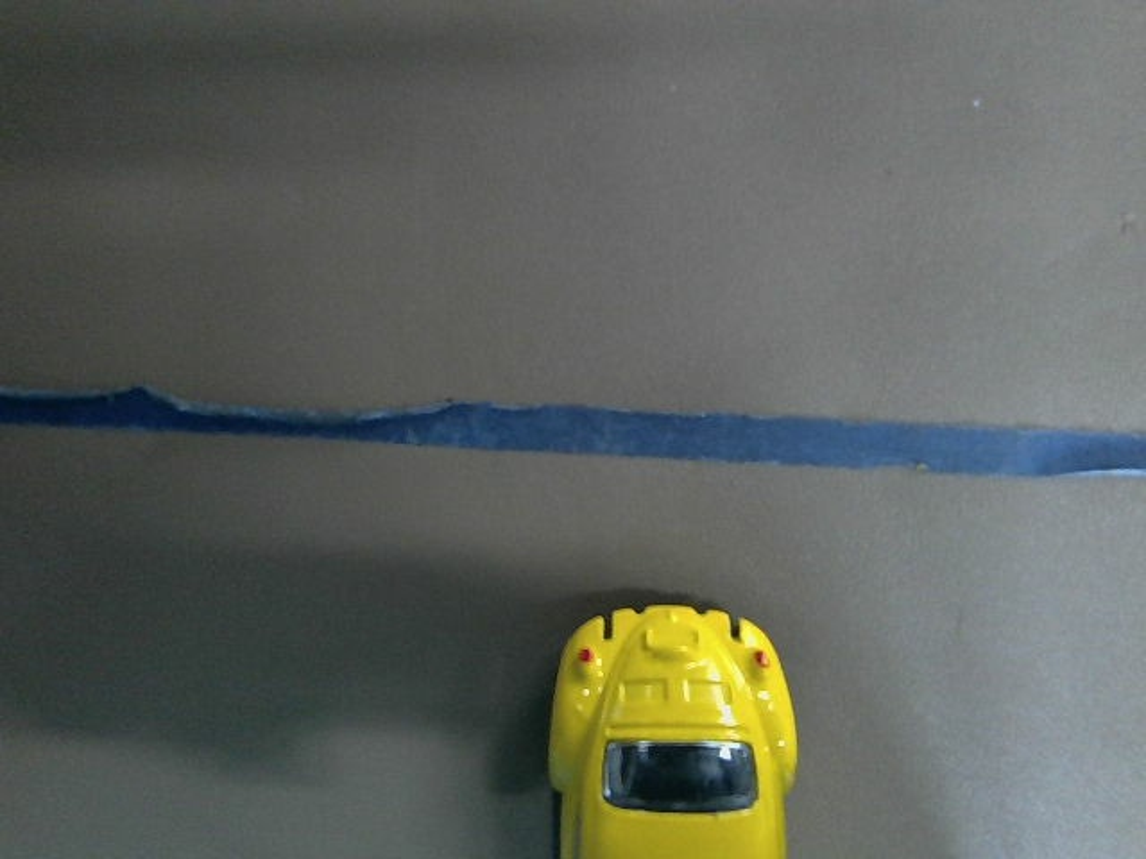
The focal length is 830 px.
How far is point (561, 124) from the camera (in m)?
0.159
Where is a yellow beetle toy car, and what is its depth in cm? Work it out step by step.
Position in the image: (674, 723)
Opposite edges: (552, 731), (795, 731)
Size in the image = 795 - 552 = 243 px
Actual size ≈ 4.5 cm
Depth = focal length × actual size / size in the image = 830 × 4.5 / 243 = 15.4 cm
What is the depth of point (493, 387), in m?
0.167
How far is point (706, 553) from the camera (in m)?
0.170
